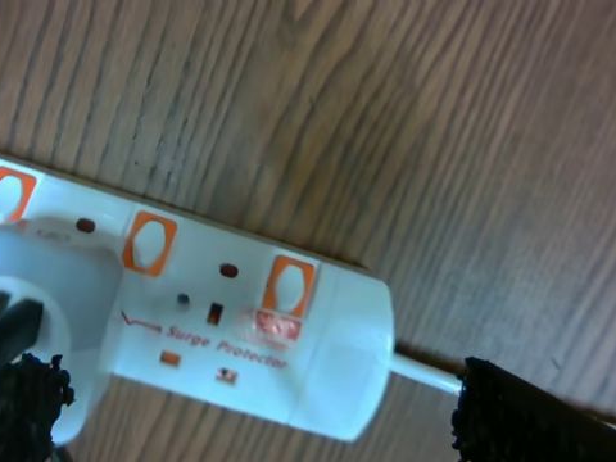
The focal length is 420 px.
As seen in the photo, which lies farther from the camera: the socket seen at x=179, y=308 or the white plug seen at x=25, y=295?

socket

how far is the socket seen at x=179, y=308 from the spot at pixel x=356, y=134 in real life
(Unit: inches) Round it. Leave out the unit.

4

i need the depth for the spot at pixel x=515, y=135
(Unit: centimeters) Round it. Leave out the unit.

18

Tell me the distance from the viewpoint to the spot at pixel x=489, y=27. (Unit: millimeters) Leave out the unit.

177

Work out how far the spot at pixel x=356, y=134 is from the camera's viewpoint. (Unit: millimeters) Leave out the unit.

175

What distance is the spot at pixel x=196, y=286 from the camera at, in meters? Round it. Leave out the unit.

0.15

